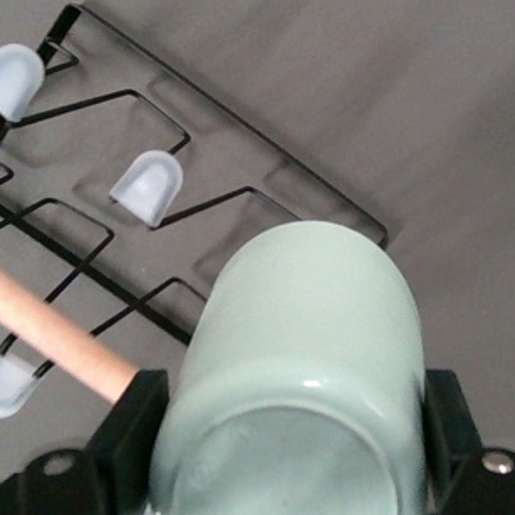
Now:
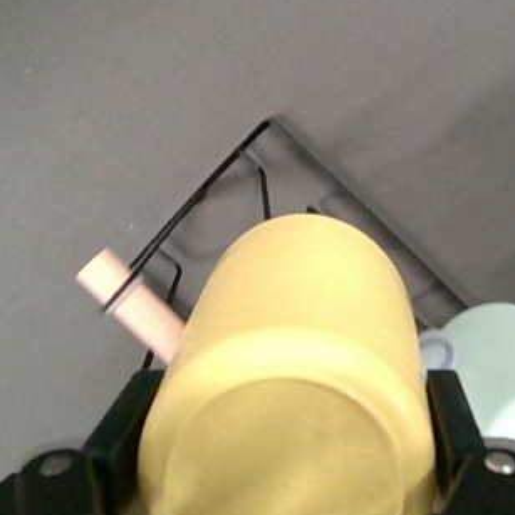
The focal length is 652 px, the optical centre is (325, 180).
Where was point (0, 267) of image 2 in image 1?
out of view
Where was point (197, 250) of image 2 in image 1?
[33, 156]
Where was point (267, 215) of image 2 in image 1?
[94, 108]
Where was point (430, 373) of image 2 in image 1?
on the gripper
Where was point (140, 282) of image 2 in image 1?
out of view
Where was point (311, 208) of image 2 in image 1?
[134, 93]
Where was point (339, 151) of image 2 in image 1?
[156, 30]
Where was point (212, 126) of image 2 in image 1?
[22, 23]
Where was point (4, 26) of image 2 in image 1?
out of view
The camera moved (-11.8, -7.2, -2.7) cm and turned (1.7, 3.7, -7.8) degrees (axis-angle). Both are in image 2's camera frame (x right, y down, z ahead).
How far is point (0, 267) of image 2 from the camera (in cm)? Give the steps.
In image 1: out of view, so can't triangulate
Estimated depth ≈ 40.2 cm
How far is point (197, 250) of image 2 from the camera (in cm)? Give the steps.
In image 1: (33, 156)
Lens distortion: small
With the camera's turn undone = (33, 156) rotated by (-1.7, -3.7, 7.8) degrees = (-14, 131)
Shift in x = -14 − 197 = -211 px
Pixels from centre = -14 − 325 = -339 px
Depth = (focal length × move right − pixels from centre × move ahead) ÷ shift = (652 × (-11.8) − (-339) × (-2.7)) ÷ (-211) = (-7693.6 − 915.3) ÷ (-211) = -8608.9 ÷ (-211) = 40.8 cm
